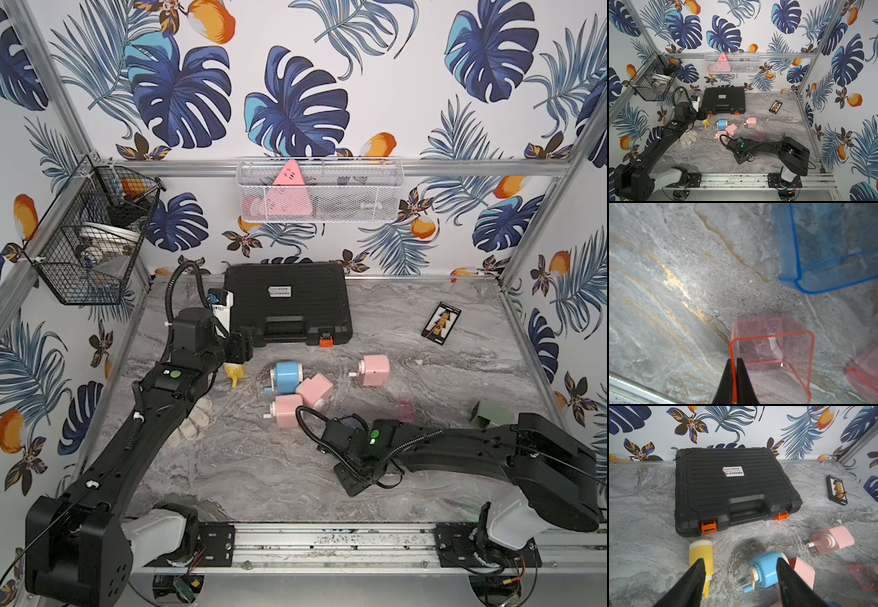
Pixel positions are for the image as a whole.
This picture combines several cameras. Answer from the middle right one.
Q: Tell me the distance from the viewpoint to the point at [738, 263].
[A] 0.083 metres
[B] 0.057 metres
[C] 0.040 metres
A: A
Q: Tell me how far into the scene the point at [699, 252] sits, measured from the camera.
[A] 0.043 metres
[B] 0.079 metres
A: B
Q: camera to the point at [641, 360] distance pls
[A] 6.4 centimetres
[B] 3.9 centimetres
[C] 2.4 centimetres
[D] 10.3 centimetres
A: D
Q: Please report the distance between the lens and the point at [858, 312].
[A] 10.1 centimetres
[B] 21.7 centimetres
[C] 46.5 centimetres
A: A
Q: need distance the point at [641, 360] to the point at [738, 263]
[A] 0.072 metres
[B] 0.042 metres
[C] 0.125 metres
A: C
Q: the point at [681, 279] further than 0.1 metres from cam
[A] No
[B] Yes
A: A
